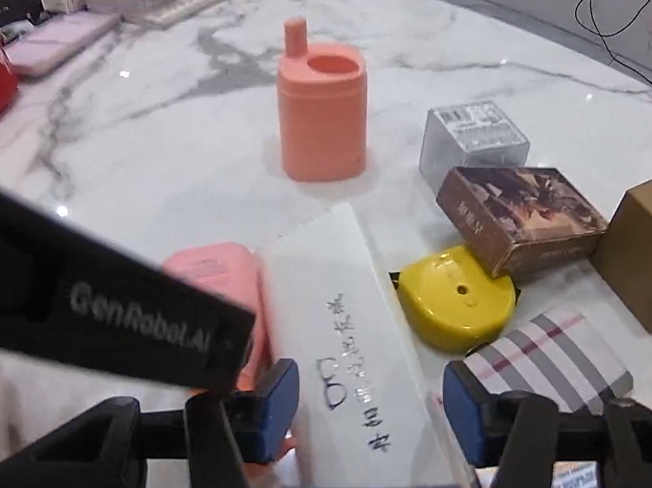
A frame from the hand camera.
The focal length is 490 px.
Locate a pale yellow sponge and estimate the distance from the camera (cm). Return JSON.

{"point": null, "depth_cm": null}

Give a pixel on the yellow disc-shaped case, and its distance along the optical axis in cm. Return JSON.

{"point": [454, 298], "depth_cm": 22.4}

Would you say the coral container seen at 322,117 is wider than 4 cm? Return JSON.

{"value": true}

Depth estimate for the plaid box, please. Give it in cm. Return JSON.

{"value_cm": 20.2}

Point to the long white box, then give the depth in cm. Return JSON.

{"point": [354, 337], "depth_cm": 17.9}

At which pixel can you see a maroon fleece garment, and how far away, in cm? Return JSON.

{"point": null, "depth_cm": null}

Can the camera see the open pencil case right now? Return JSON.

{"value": false}

